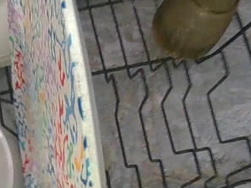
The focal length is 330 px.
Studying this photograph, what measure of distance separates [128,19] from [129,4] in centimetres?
2.1

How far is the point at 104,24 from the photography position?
392mm

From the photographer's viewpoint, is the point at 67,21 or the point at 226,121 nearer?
the point at 67,21

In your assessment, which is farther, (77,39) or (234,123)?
(234,123)

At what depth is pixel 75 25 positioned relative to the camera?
8.0 centimetres

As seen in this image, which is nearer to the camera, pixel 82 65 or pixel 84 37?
pixel 82 65

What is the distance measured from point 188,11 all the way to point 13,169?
215 mm

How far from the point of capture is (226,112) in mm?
381

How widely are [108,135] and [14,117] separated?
0.343 ft

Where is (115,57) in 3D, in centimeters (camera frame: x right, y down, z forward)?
(-1.2, -4.3, 38.3)

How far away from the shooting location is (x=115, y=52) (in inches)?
15.15

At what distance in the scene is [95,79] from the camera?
0.37m

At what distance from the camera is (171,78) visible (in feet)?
1.26

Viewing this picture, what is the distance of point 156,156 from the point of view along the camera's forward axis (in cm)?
35.9

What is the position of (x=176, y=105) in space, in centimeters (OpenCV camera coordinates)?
(5.7, 1.4, 37.6)

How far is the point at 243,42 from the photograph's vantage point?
0.41 meters

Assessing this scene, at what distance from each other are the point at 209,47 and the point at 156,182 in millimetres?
151
